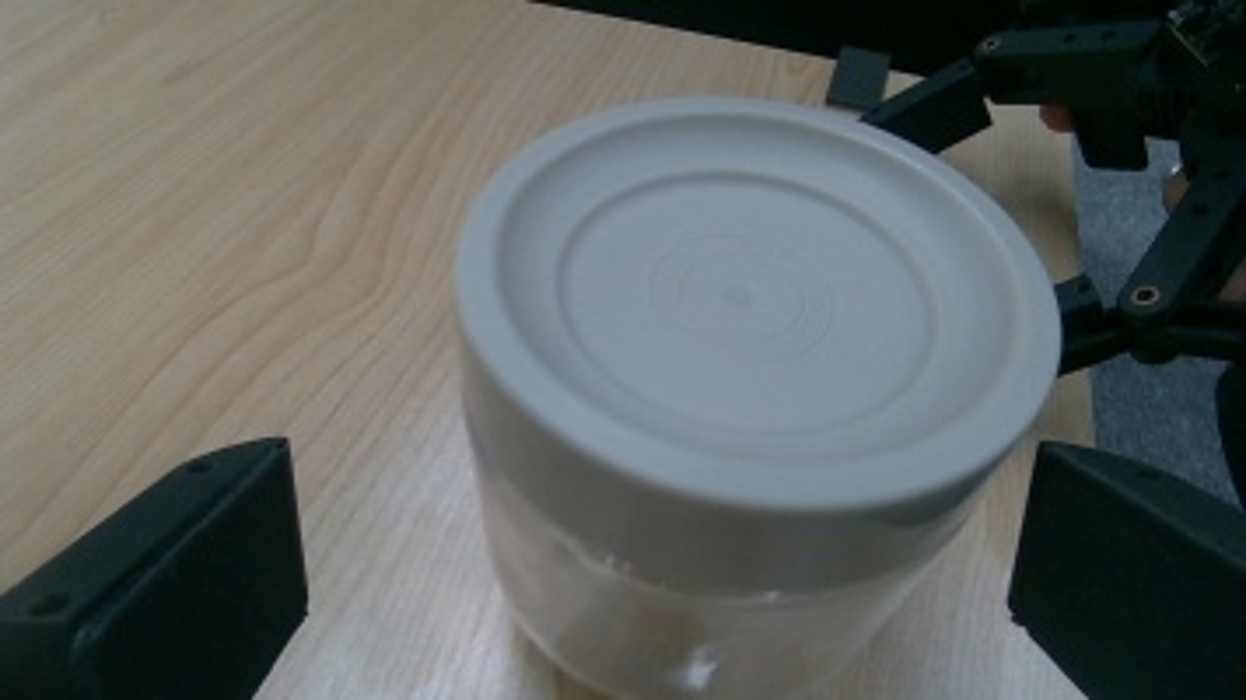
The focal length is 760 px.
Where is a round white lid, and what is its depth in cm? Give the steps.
Location: (757, 302)
Opposite edges: (460, 304), (1051, 304)
Apparent span = 1051 - 460 = 591 px
True span ≈ 7.6 cm
Depth = focal length * true span / apparent span = 760 * 7.6 / 591 = 9.8 cm
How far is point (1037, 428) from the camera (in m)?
0.193
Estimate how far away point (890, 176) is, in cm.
11.5
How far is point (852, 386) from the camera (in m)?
0.096
